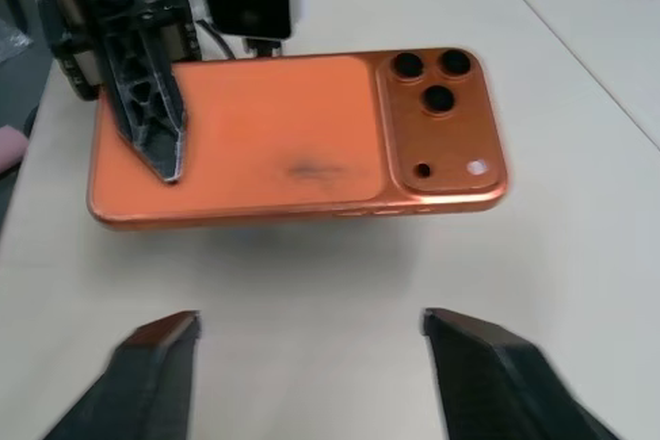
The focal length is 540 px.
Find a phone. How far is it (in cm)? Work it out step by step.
Position in the image: (380, 133)
Endpoints: (93, 150), (495, 127)
Span in the image = sqrt((495 - 93)^2 + (150 - 127)^2) = 403 px
True span: about 15.7 cm
Depth = focal length * true span / span in the image = 540 * 15.7 / 403 = 21.0 cm
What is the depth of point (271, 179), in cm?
19.7
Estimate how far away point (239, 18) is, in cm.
26.6
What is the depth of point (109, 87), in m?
0.208
